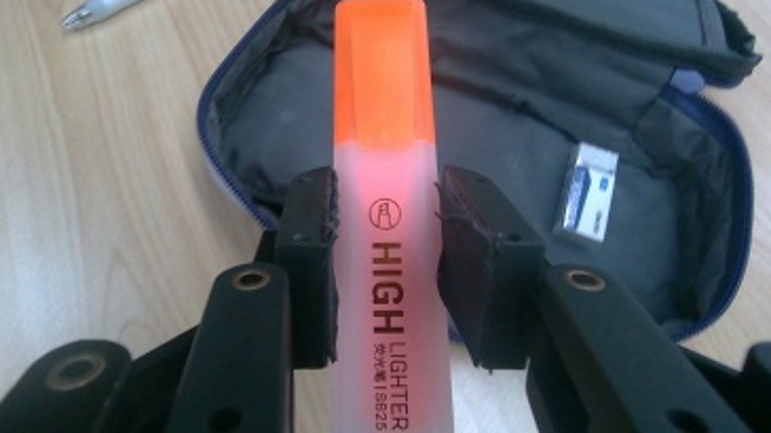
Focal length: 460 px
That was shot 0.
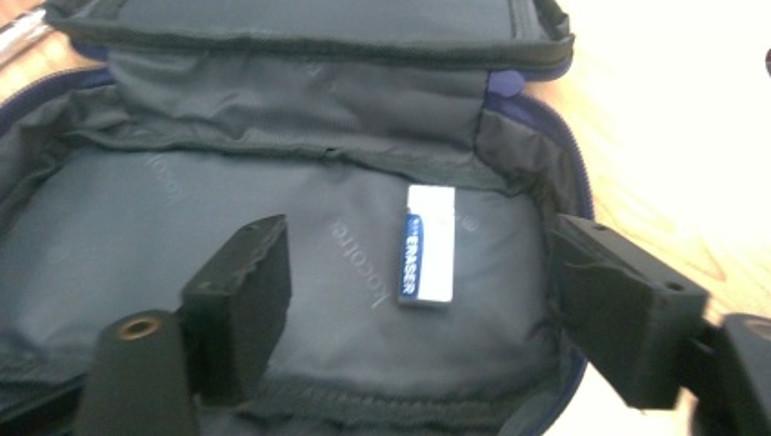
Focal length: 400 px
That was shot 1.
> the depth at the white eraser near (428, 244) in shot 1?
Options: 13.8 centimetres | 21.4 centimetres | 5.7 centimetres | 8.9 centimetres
13.8 centimetres
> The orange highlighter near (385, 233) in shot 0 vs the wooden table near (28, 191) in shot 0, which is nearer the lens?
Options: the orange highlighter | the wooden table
the orange highlighter
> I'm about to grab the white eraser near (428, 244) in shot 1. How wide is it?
1.7 centimetres.
